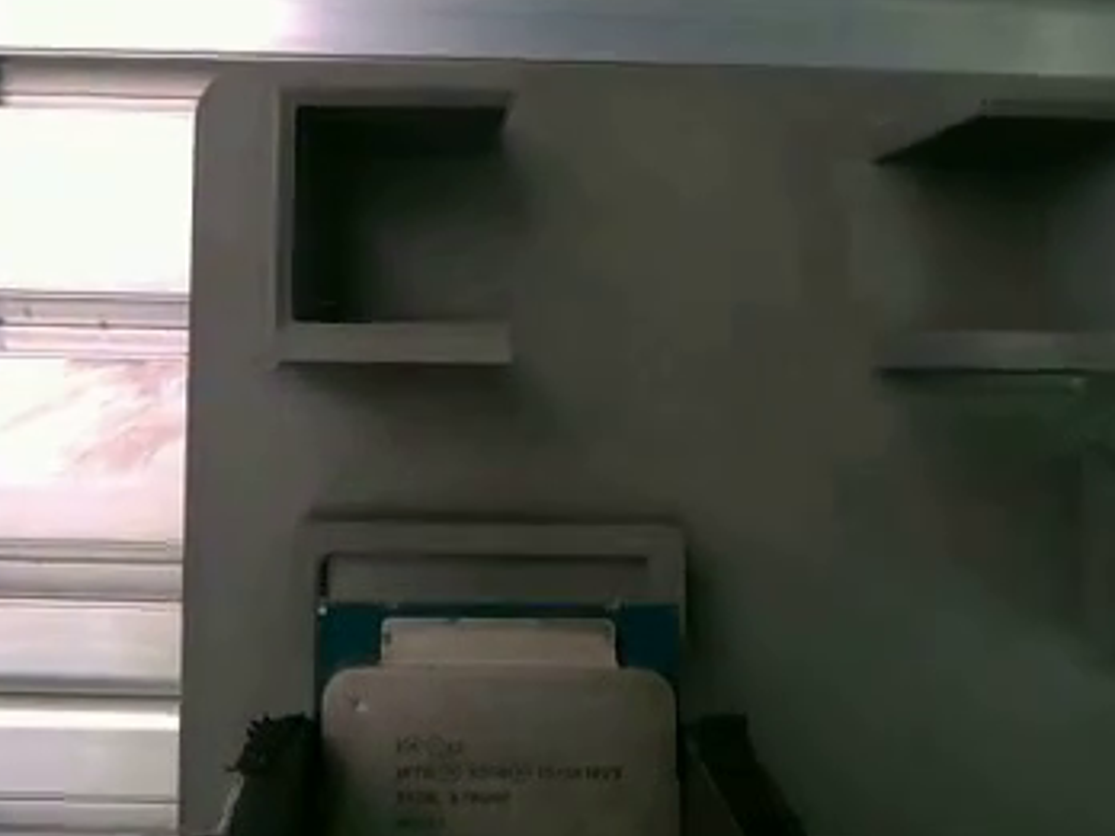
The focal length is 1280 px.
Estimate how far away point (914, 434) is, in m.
0.200
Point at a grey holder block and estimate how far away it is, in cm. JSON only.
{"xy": [1046, 235], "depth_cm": 20.0}
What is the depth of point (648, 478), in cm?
19.9
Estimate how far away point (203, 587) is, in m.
0.197
